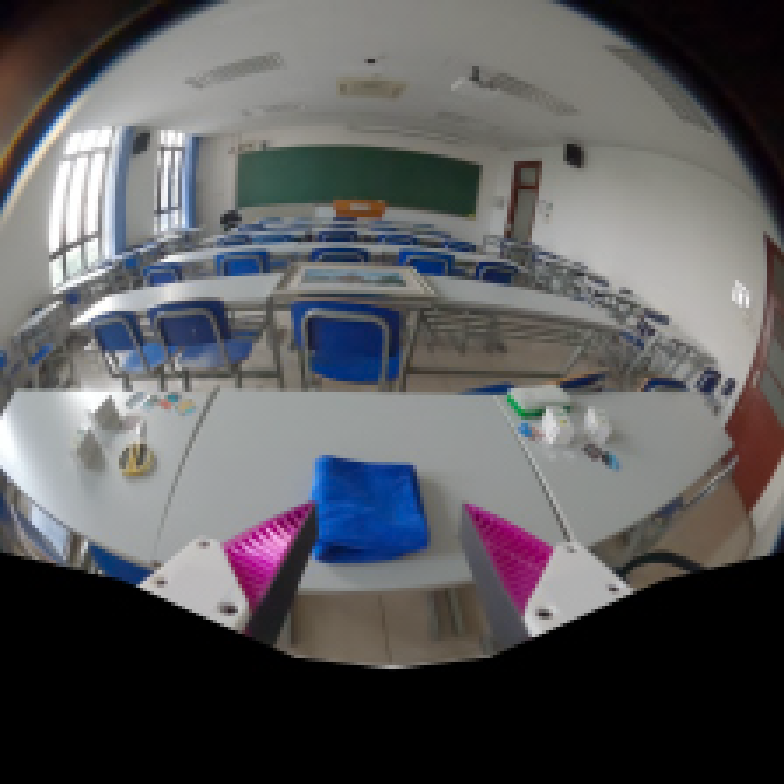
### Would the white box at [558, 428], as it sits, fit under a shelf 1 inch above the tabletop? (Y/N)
N

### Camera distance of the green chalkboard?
229.4 inches

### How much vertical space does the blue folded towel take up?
1.7 inches

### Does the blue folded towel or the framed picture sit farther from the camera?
The framed picture

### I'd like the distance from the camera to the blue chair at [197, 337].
40.8 inches

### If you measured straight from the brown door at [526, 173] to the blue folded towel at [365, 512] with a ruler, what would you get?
295.1 inches

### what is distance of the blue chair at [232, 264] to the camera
68.3 inches

